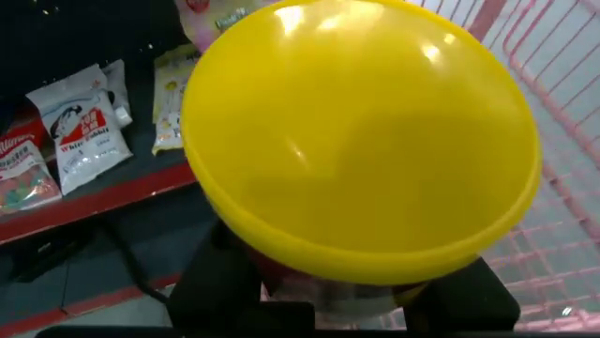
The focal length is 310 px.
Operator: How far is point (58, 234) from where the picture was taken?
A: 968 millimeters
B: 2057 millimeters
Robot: A
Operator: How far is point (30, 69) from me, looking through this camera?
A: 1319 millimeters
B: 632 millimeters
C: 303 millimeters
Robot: B
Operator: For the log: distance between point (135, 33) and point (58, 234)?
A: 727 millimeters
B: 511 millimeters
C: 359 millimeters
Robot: A
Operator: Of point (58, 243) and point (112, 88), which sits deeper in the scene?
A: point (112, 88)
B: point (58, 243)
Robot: B
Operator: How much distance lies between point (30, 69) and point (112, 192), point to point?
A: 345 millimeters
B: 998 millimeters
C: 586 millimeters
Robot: A
